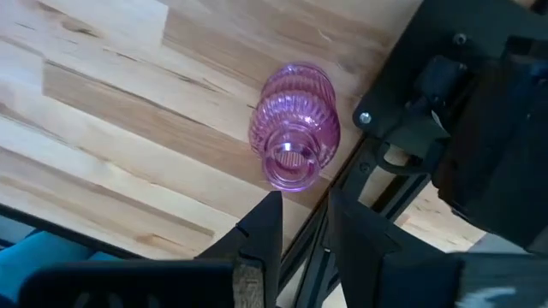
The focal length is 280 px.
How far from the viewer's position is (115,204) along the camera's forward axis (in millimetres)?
337

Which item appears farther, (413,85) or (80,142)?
(80,142)

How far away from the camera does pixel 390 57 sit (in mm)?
211

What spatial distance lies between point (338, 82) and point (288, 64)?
0.155 feet

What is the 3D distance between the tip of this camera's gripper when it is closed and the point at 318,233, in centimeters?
17.5

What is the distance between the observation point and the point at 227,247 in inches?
2.48

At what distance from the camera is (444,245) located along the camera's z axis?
0.319 m

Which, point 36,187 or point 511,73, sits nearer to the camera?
point 511,73

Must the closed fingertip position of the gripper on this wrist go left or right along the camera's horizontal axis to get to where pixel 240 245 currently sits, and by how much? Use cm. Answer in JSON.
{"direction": "left", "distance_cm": 2.0}

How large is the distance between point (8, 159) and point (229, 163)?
0.263m

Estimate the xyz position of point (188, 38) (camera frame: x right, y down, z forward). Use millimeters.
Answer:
(-79, -101, 239)

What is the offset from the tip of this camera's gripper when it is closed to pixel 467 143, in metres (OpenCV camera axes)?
(0.073, -0.023, 0.013)

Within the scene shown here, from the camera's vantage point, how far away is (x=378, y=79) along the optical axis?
0.219m

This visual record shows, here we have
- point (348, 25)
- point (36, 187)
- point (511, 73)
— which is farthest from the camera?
point (36, 187)

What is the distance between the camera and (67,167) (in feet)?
1.041

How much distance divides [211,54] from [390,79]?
5.96 inches

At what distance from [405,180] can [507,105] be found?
0.169m

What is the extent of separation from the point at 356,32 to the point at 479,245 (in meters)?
0.278

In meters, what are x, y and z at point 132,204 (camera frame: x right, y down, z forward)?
(-0.180, 0.062, 0.336)

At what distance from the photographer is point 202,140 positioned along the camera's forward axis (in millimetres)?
286

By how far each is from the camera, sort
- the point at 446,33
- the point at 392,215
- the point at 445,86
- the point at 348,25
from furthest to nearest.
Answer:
the point at 392,215
the point at 348,25
the point at 446,33
the point at 445,86

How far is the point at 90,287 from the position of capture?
0.035m

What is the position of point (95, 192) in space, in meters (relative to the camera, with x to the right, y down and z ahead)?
(-0.222, 0.046, 0.331)

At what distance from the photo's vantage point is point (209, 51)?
243mm

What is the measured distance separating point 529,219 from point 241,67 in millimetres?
217

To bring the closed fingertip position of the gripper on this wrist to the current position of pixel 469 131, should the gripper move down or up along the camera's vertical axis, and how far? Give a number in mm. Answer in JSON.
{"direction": "up", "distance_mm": 29}
